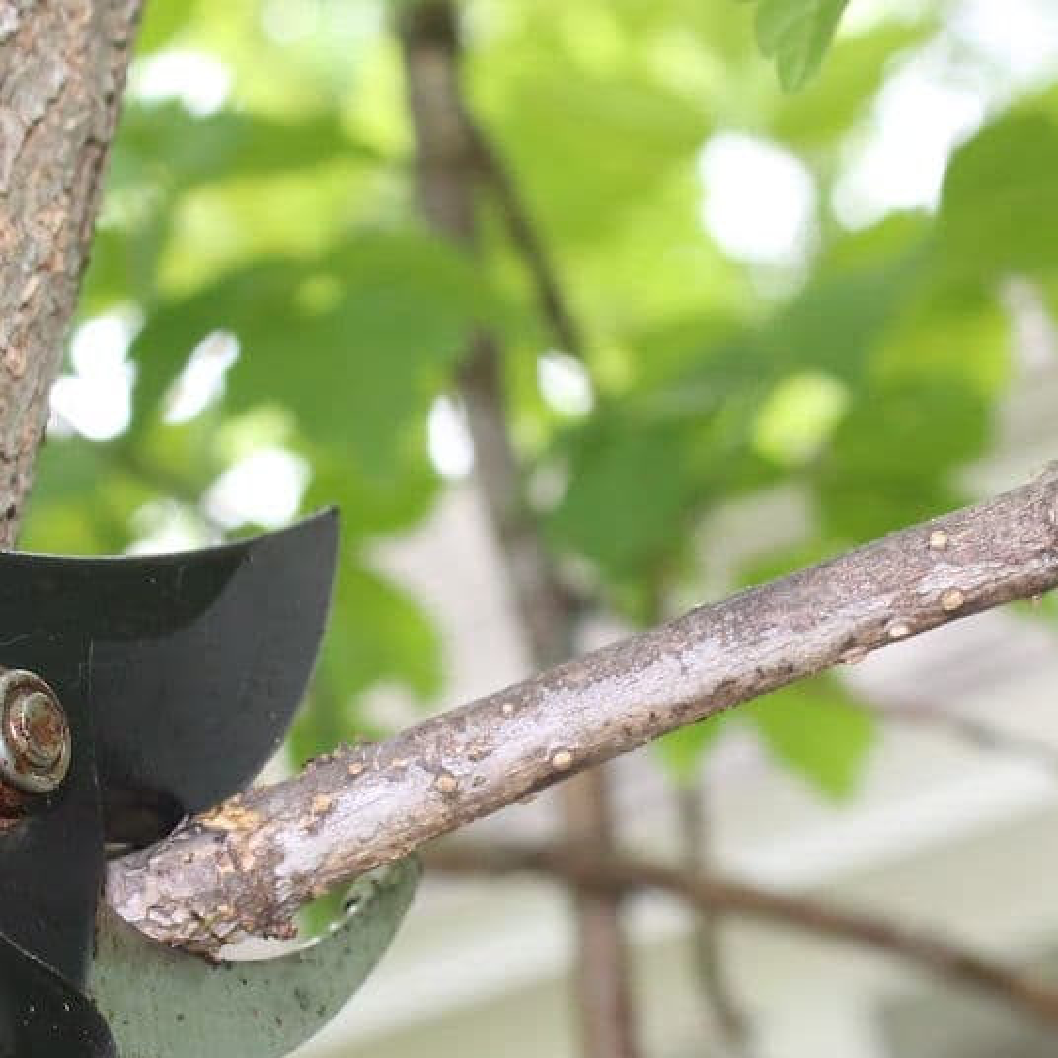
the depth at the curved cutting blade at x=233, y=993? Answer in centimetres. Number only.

31.6

